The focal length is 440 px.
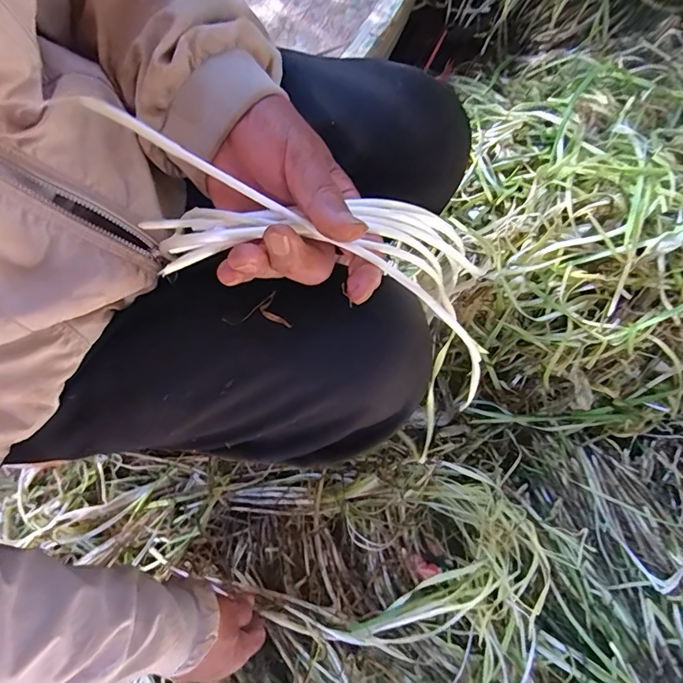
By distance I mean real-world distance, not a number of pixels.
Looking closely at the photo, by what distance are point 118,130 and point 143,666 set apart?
0.43 metres

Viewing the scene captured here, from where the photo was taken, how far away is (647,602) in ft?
1.79

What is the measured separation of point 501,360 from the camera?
655 mm

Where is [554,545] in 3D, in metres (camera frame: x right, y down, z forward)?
(0.282, 0.269, 0.583)

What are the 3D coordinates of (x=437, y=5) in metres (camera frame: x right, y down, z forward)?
(0.184, -0.644, 0.845)

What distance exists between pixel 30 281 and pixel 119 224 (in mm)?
63

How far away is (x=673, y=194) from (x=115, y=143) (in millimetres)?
550

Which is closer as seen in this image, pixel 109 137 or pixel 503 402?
pixel 109 137

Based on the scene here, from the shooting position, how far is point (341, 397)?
11.83 inches

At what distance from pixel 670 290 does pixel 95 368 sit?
2.023ft

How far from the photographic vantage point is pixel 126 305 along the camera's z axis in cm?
32.1

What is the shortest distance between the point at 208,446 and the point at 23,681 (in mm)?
211

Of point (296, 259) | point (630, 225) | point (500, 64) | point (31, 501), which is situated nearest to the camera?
point (296, 259)

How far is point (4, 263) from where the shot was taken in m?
0.26

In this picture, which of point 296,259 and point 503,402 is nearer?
point 296,259

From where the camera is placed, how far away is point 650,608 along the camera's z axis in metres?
0.55

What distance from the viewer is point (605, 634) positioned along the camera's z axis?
540 mm

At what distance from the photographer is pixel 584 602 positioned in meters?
0.56

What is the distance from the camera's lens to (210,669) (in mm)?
471

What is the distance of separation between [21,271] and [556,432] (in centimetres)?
67.7

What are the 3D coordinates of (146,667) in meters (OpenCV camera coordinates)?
(-0.173, 0.288, 0.390)

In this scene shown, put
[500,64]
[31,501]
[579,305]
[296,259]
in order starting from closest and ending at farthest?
[296,259], [579,305], [31,501], [500,64]

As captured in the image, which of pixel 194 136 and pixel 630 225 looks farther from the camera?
pixel 630 225
